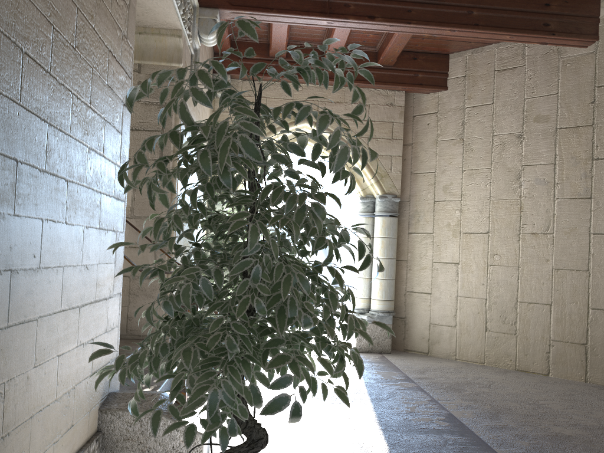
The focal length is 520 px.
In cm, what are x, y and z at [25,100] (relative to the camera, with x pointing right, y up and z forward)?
(-70, 38, 132)

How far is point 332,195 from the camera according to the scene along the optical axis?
119 centimetres

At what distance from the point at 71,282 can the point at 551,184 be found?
463 centimetres

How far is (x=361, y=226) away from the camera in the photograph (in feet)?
19.6

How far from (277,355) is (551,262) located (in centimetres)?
451

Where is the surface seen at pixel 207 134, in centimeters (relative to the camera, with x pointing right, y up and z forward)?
(-20, 25, 112)

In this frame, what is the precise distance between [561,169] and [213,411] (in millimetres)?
4818

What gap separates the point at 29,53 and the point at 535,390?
4.37 m

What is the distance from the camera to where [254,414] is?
1.45 meters

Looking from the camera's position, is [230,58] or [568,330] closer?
[568,330]

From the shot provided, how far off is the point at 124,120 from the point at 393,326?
4486 mm

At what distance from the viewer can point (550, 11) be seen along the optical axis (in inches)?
169

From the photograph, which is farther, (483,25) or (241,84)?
(241,84)

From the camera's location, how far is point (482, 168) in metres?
5.46

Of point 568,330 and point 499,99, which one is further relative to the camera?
point 499,99

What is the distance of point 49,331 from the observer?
1.54m

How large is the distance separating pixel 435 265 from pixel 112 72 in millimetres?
4416

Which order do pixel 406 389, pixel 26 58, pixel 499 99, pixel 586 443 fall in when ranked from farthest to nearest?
pixel 499 99 > pixel 406 389 > pixel 586 443 > pixel 26 58

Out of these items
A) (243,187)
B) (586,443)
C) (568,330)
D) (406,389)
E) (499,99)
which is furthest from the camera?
(243,187)

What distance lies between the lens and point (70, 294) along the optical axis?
170 cm

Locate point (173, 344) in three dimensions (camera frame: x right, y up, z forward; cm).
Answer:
(-34, -25, 138)

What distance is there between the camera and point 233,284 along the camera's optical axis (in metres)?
1.27

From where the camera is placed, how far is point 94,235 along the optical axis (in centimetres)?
191
